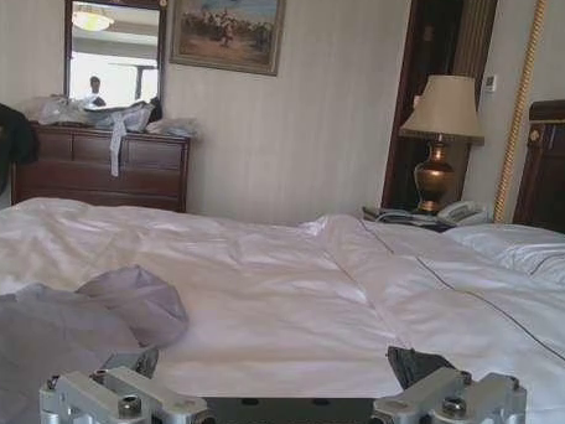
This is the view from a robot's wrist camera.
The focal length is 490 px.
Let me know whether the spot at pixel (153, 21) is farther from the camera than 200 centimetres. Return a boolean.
True

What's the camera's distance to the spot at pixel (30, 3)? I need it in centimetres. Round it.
Its depth is about 341 centimetres.

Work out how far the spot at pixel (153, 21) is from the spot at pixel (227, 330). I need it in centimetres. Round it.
~324 centimetres

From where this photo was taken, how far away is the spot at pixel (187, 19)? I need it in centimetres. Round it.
About 360 centimetres from the camera.

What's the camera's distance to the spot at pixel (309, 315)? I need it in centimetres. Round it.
Somewhere near 92 centimetres.

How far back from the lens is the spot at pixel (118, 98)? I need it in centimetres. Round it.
Its depth is about 357 centimetres.

